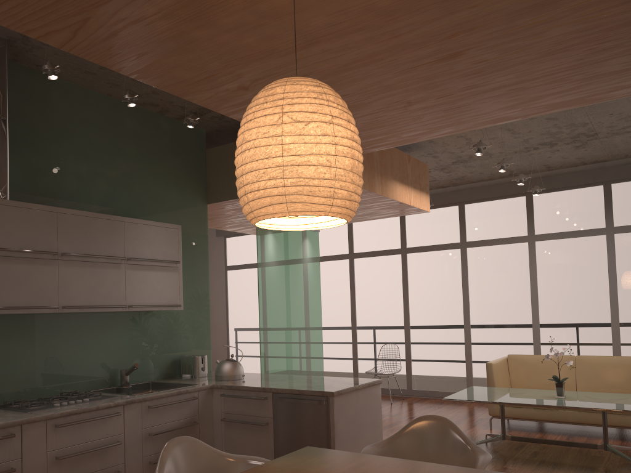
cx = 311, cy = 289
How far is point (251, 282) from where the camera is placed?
1104cm

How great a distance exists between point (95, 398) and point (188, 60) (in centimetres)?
245

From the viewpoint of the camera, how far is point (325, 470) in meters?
2.27

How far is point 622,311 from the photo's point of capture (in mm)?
7346

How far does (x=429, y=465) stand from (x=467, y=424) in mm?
4822

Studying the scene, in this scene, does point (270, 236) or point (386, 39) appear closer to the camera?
point (386, 39)

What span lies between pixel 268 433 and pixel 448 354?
5.14 m

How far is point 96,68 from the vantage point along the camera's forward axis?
418 cm

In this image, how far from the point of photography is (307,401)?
399cm

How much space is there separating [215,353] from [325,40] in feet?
31.3

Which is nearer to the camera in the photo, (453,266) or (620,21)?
(620,21)

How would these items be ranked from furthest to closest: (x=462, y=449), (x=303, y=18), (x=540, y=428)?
(x=540, y=428)
(x=462, y=449)
(x=303, y=18)

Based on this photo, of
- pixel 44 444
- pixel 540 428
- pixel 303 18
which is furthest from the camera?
pixel 540 428

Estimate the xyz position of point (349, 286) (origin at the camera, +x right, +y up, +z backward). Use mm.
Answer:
(683, 47, -9742)

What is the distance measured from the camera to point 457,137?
6165 millimetres

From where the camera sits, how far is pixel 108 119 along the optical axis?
15.3ft

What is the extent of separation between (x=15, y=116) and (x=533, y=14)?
3.55m

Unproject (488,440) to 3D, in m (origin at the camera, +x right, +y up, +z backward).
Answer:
(1.80, -1.54, -5.53)

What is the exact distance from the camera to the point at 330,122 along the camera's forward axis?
1.59 meters

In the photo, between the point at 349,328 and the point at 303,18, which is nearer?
the point at 303,18

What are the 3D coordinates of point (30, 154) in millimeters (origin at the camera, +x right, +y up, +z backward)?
(-2115, 1017, -4094)

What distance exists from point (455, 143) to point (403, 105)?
123 inches

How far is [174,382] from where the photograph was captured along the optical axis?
4.71m
